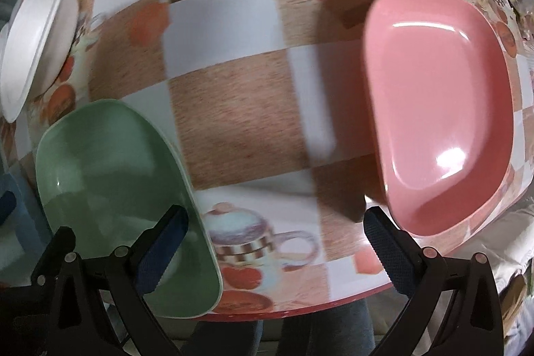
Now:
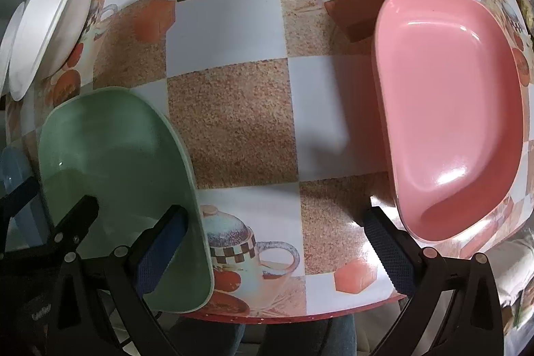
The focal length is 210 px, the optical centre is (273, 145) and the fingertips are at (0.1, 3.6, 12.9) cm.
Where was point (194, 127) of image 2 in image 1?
[201, 125]
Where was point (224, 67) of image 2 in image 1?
[226, 63]
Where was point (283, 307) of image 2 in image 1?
[306, 296]
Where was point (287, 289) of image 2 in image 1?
[309, 278]
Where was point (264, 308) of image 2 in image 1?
[288, 300]
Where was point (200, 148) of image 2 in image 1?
[209, 146]
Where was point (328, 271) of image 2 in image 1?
[348, 254]
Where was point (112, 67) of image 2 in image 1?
[108, 75]
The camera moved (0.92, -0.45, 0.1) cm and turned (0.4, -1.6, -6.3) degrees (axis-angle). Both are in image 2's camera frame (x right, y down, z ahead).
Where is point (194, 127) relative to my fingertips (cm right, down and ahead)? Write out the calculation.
In image 1: (201, 125)
Lens distortion: small
With the camera's turn undone = (201, 125) rotated by (-0.4, 1.6, 6.3) degrees = (210, 119)
Disparity in x = 210 − 194 = 16 px
Pixels from centre = 210 − 273 = -63 px
Depth = (focal length × move right − pixels from centre × move ahead) ÷ disparity = (210 × 0.92 − (-63) × 0.1) ÷ 16 = (193.2 − (-6.3)) ÷ 16 = 199.5 ÷ 16 = 12.5 cm
Right of the camera ≈ -5.0 cm
Down from the camera ≈ -1.1 cm
Offset = (right, down, depth) − fingertips = (-5.0, -1.1, 12.5) − (0.1, 3.6, 12.9) = (-5.1, -4.7, -0.4) cm
Would the fingertips close on that exact spot? no
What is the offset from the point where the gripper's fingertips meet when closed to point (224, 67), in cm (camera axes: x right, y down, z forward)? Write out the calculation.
In image 1: (226, 63)
Lens distortion: small
With the camera's turn undone = (226, 63) rotated by (-0.4, 1.6, 6.3) degrees = (241, 61)
Disparity in x = 241 − 224 = 17 px
Pixels from centre = 241 − 273 = -32 px
Depth = (focal length × move right − pixels from centre × move ahead) ÷ disparity = (210 × 0.92 − (-32) × 0.1) ÷ 17 = (193.2 − (-3.2)) ÷ 17 = 196.4 ÷ 17 = 11.6 cm
Right of the camera ≈ -2.9 cm
Down from the camera ≈ -4.5 cm
Offset = (right, down, depth) − fingertips = (-2.9, -4.5, 11.6) − (0.1, 3.6, 12.9) = (-3.0, -8.1, -1.3) cm
Would the fingertips close on that exact spot? no
